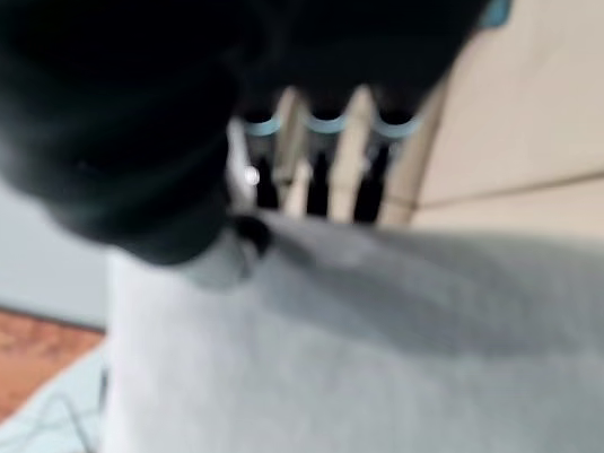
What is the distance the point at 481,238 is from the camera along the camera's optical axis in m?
0.114

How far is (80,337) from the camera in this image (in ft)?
2.792

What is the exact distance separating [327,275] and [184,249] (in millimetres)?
52

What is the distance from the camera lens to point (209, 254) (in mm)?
82

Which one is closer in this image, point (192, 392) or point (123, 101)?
point (123, 101)

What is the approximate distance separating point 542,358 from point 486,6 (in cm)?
8.7

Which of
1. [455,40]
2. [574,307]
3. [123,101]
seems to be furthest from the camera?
[574,307]

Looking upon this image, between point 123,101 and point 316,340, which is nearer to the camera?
point 123,101

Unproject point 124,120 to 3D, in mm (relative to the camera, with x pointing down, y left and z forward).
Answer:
(-14, 23, 48)

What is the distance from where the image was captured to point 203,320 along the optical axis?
10.8cm

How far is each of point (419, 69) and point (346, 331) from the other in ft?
0.229

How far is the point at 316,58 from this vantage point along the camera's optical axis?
7.7cm

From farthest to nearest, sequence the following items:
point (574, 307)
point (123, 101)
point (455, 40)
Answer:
point (574, 307) > point (455, 40) > point (123, 101)

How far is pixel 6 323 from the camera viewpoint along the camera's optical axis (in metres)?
0.837

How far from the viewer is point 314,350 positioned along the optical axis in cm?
10.0

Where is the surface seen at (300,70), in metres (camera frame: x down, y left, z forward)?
(-0.033, 0.000, 0.080)

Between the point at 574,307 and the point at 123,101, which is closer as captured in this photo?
the point at 123,101

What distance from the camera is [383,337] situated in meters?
0.101

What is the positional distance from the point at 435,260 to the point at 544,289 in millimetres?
32

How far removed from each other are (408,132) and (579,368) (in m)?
0.080

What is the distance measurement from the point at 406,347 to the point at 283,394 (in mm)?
37

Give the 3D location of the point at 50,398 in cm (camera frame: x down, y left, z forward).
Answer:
(38.1, 55.9, 75.8)

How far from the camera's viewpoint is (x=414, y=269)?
110 mm
